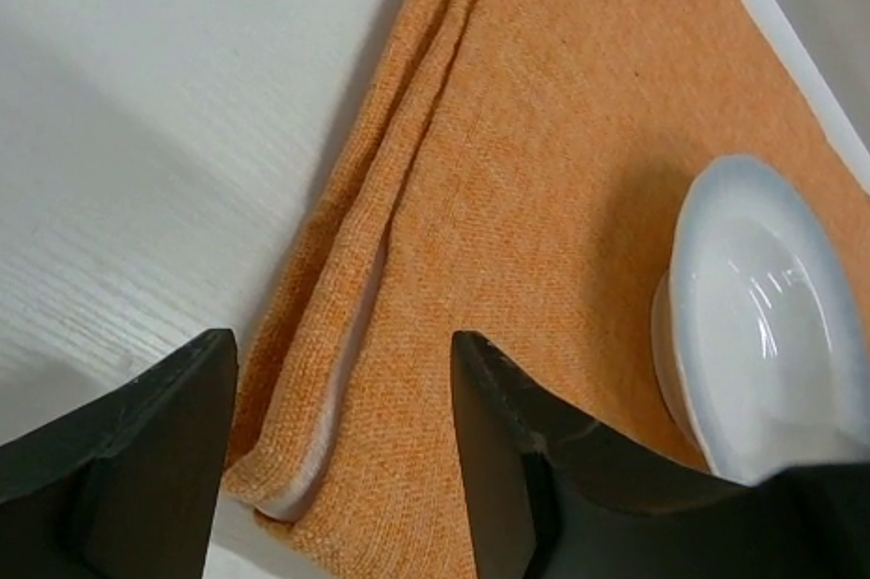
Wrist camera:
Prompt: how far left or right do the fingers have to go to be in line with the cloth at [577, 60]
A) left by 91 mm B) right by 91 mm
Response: B) right by 91 mm

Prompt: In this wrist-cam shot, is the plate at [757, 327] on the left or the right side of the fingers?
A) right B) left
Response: A) right

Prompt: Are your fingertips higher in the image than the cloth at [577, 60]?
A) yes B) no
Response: B) no

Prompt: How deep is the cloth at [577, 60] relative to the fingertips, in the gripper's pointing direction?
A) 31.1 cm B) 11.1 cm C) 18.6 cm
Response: C) 18.6 cm

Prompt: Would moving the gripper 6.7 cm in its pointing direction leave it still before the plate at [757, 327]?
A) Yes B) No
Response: A) Yes

